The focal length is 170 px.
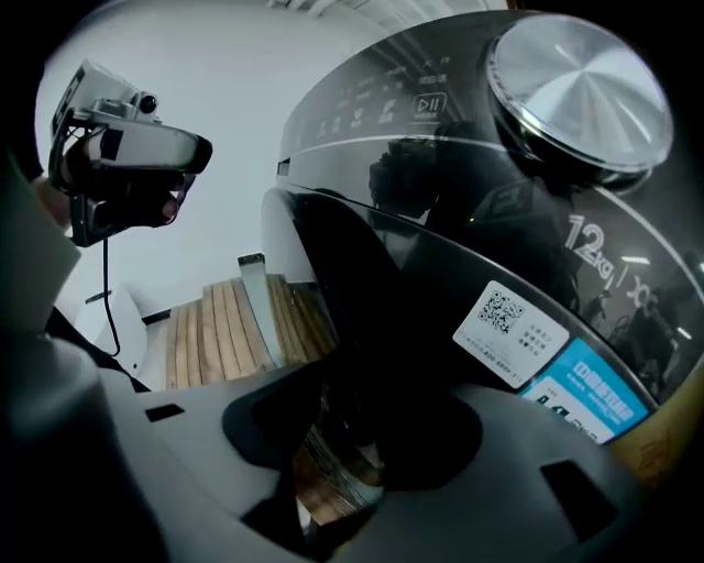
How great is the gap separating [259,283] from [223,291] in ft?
0.924

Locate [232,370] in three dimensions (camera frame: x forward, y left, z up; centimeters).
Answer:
(67.7, 61.9, -44.1)

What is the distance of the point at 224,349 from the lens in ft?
2.469

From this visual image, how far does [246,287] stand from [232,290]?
0.379 ft

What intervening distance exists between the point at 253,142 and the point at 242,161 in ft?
0.519

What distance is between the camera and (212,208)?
2.972ft

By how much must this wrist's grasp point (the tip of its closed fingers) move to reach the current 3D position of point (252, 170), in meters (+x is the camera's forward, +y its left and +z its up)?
(0.860, 0.739, 0.875)

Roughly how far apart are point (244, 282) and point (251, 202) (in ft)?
2.030

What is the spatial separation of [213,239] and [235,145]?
0.693 meters

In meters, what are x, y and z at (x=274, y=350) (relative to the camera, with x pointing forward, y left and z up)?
(0.825, 0.439, -0.367)

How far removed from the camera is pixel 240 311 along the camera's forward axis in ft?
3.200

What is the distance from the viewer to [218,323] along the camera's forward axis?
86.1 centimetres

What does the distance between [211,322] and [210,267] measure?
0.483 meters

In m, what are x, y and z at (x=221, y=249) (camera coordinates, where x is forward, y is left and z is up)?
(1.070, 1.024, 0.265)

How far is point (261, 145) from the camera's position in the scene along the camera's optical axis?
0.906 m

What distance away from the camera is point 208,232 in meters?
0.952

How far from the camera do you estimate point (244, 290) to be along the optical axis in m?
1.130

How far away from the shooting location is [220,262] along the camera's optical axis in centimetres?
110.4

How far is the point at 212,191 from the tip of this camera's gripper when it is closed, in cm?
142.5

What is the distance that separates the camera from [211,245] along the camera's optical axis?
1009mm
